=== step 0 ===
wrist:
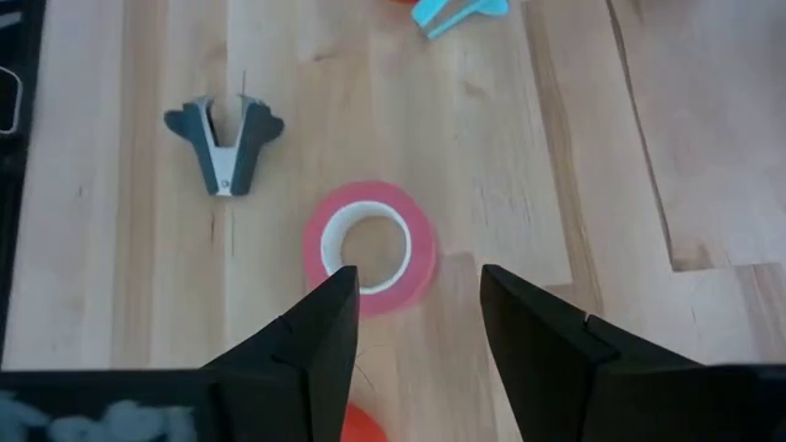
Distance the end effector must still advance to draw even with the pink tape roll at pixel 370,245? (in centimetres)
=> ~9.4 cm.
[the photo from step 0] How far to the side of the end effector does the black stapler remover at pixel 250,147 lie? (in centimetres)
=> Left by 8.6 cm.
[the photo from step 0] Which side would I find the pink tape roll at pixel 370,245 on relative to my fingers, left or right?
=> Left.
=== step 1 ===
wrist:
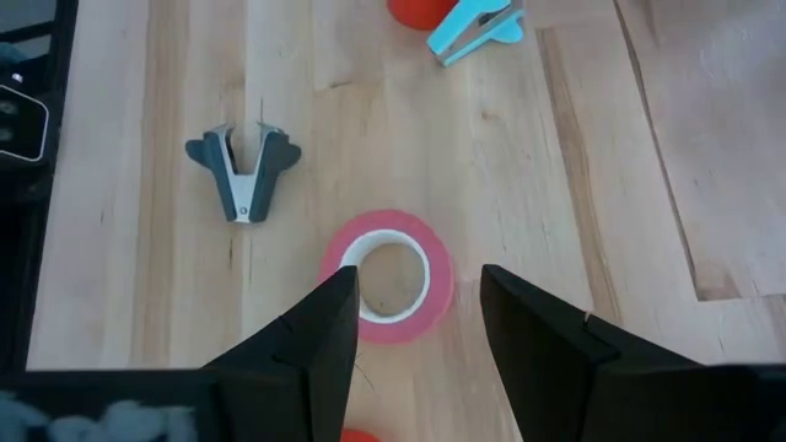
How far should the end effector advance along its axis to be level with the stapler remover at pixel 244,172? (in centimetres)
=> ~13.7 cm.
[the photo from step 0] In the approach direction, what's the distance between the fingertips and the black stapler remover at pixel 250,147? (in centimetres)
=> ~11.9 cm.
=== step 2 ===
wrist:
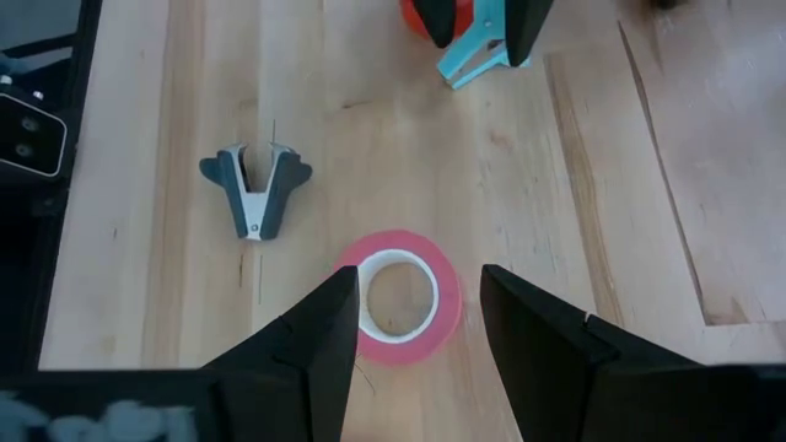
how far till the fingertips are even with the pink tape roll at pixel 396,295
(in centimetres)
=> ~8.6 cm.
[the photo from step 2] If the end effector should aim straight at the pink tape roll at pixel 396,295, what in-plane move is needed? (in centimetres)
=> Left by 0.8 cm and down by 5.4 cm.
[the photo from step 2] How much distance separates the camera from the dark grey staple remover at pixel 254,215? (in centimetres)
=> ~22.2 cm.
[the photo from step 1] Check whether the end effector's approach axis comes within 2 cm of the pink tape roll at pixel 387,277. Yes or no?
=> No.
